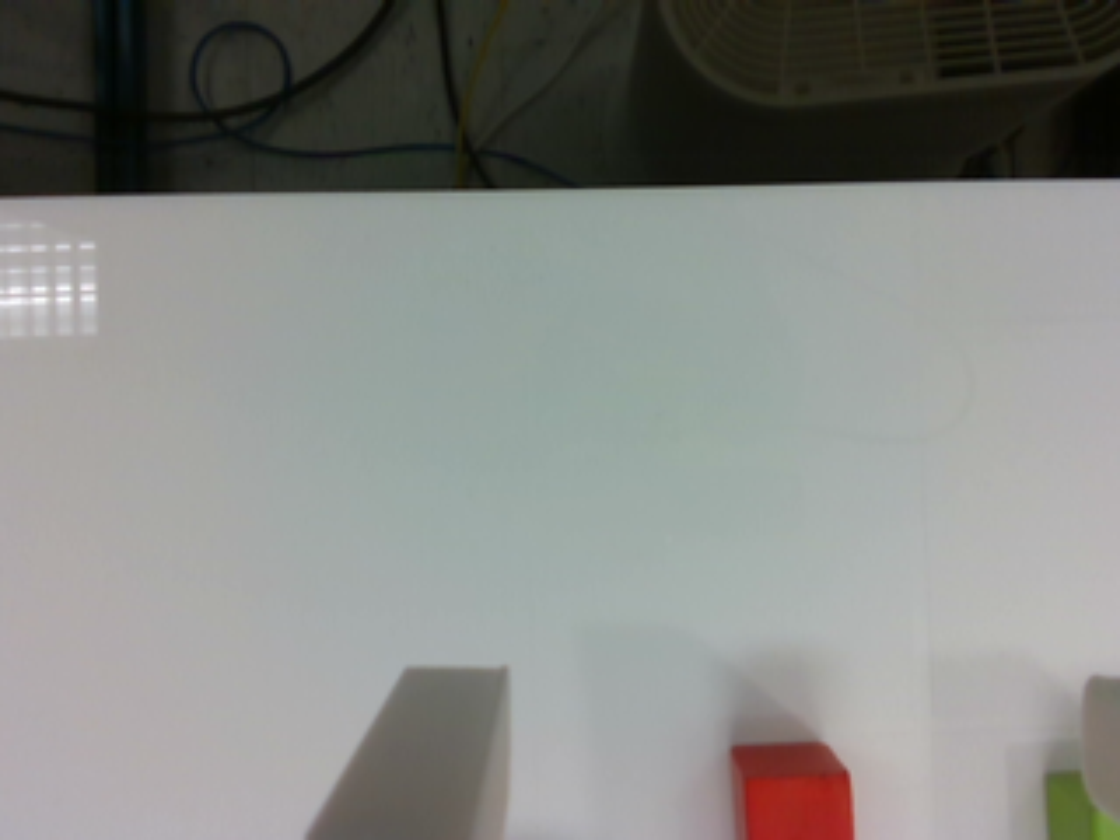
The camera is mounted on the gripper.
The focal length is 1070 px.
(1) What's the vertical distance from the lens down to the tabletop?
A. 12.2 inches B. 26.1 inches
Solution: A
